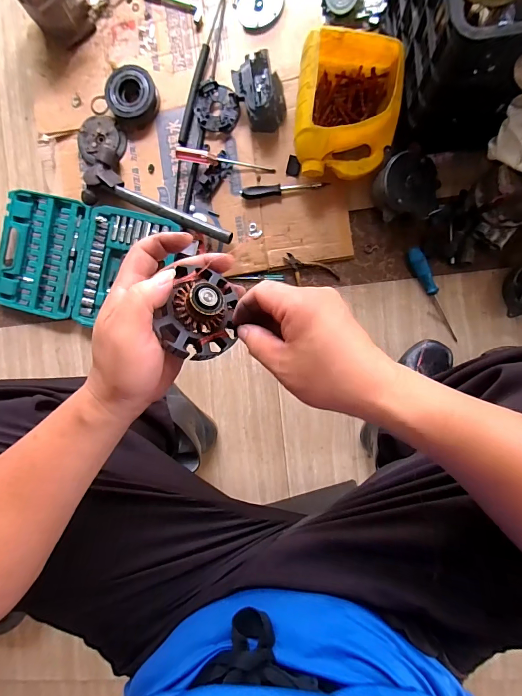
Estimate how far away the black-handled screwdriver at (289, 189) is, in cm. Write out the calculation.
Edges: (240, 192), (325, 186)
Actual size across the line of sight ~ 16.8 cm
Size in pixels = sqrt((325 - 240)**2 + (192 - 186)**2) = 85 px
Focal length ~ 360 px
Depth = focal length * actual size / size in pixels = 360 * 16.8 / 85 = 71.2 cm
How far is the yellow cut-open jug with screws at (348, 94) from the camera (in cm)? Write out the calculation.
Edges: (346, 28), (346, 180)
Actual size across the line of sight ~ 27.5 cm
Size in pixels = 180 - 28 = 152 px
Depth = focal length * actual size / size in pixels = 360 * 27.5 / 152 = 65.1 cm
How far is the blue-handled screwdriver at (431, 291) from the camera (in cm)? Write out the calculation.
Edges: (410, 248), (457, 342)
Actual size across the line of sight ~ 20.2 cm
Size in pixels = sqrt((457 - 410)**2 + (342 - 248)**2) = 105 px
Depth = focal length * actual size / size in pixels = 360 * 20.2 / 105 = 69.3 cm
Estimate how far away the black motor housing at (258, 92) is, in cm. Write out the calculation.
Edges: (245, 56), (277, 130)
Actual size across the line of sight ~ 15.5 cm
Size in pixels = sqrt((277 - 245)**2 + (130 - 56)**2) = 81 px
Depth = focal length * actual size / size in pixels = 360 * 15.5 / 81 = 68.9 cm
